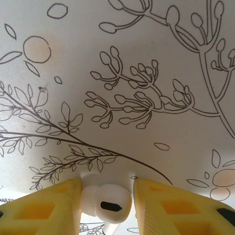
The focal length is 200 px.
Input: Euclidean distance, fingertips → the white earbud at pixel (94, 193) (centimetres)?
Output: 0.8cm
